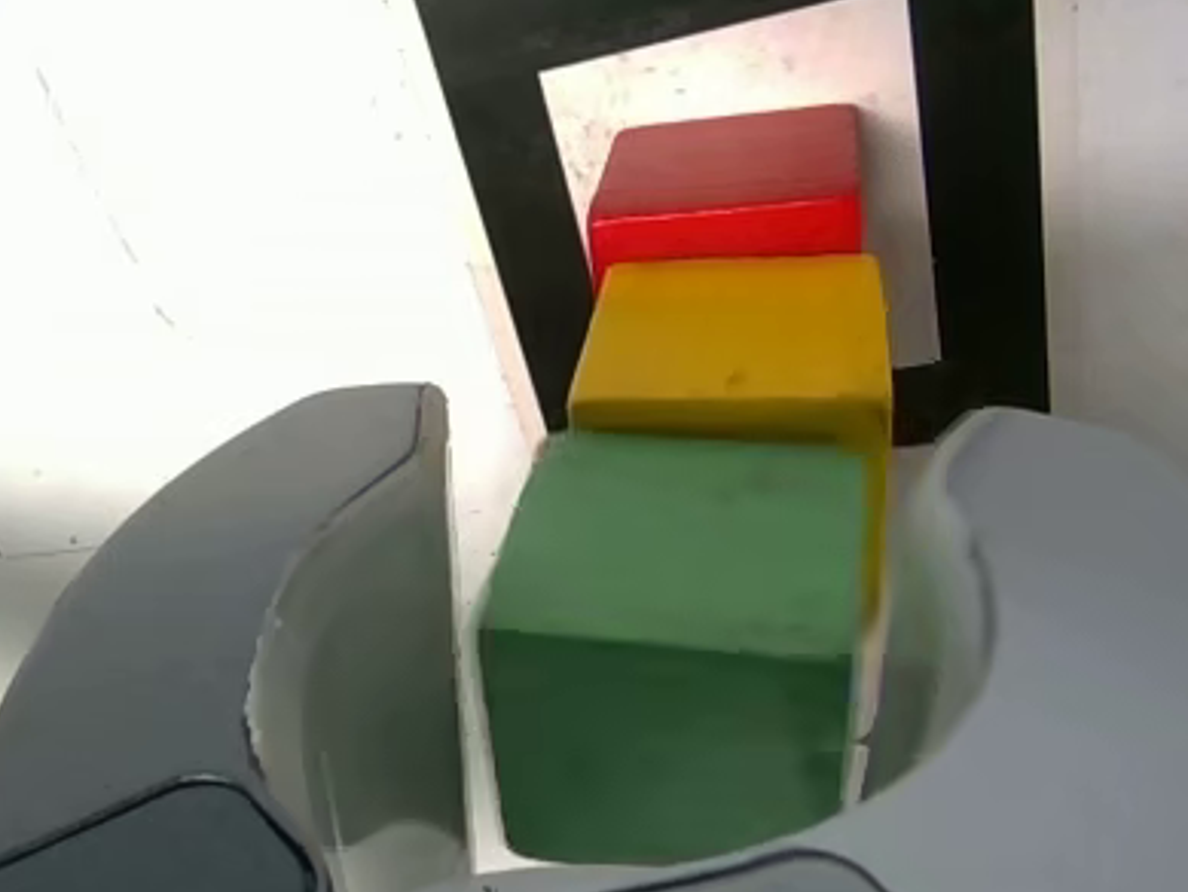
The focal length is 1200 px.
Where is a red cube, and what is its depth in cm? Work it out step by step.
Pixel: (734, 184)
Edges: (590, 210), (856, 175)
Size in pixels = √((856 − 590)² + (210 − 175)²) = 268 px
Actual size ≈ 4.0 cm
Distance from the camera = focal length × actual size ÷ size in pixels = 1200 × 4.0 ÷ 268 = 17.9 cm
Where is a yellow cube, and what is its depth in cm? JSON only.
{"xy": [728, 346], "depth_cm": 15.9}
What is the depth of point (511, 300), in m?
0.239
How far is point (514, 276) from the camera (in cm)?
23.5
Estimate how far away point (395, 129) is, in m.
0.223
